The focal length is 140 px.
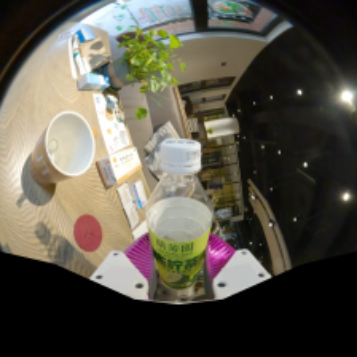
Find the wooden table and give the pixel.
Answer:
(40, 120)

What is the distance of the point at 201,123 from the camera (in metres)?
4.231

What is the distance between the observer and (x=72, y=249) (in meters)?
0.188

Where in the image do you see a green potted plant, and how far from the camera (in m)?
[152,61], 0.304 m

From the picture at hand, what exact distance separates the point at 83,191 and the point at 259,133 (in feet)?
14.251

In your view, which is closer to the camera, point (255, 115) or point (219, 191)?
point (255, 115)

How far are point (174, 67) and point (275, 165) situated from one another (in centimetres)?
326.3

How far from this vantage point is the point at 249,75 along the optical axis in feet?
7.955

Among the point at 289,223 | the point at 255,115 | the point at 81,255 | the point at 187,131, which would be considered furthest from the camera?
the point at 255,115

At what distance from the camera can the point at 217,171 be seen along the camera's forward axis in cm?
599.2

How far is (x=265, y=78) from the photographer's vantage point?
2107 mm

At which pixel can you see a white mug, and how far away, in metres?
(67, 145), 0.165 metres

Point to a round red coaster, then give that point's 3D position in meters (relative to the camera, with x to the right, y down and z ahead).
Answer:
(88, 233), at (-0.209, 0.128, 0.250)

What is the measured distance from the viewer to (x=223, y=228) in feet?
19.812

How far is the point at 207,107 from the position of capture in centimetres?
529.7

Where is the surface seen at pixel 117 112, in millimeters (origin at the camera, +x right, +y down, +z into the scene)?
(-231, -242, 438)

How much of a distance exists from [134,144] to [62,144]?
2.821 ft

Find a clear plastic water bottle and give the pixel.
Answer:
(179, 223)

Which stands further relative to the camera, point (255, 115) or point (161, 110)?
point (255, 115)

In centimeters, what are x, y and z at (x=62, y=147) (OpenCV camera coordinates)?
(-18.9, -4.9, 16.0)

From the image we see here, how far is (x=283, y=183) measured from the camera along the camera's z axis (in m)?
2.748

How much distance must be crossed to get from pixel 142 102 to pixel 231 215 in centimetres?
628.3
